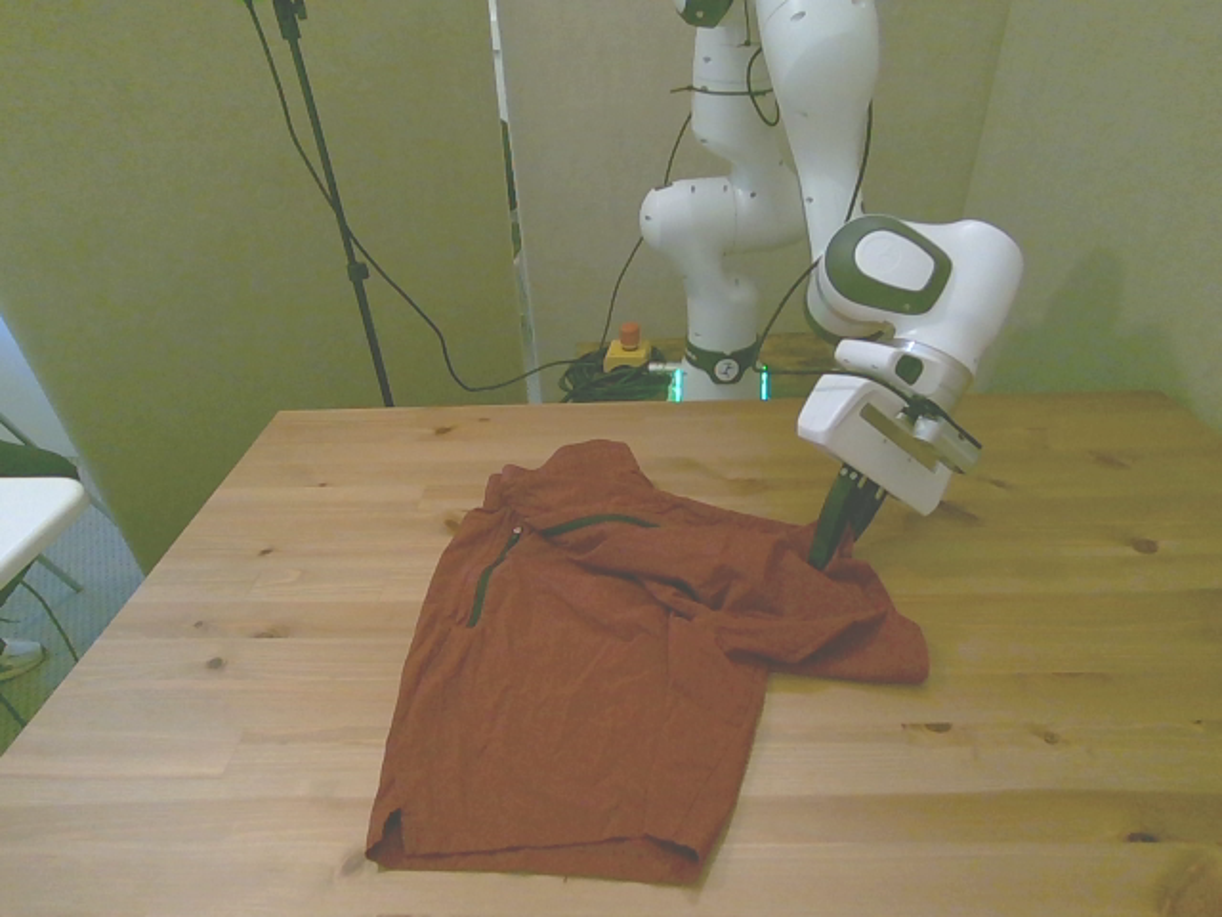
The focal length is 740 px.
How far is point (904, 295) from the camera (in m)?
0.649
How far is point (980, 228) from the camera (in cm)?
66.1
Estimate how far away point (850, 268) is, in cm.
65.9
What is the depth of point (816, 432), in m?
0.635
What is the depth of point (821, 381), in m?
0.654
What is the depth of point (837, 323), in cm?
73.8
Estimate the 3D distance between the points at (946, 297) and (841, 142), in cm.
21.7
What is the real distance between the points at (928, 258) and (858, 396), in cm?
14.2
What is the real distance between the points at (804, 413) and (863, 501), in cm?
11.3
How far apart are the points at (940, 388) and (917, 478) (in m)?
0.098
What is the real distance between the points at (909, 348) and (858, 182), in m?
0.227
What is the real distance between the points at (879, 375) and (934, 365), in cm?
5.7
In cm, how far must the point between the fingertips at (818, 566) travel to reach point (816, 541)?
2.5
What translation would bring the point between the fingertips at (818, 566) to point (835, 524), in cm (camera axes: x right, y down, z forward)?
1.1, -4.1, -1.9
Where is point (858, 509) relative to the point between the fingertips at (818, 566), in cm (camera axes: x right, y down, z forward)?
3.7, -5.4, -0.3
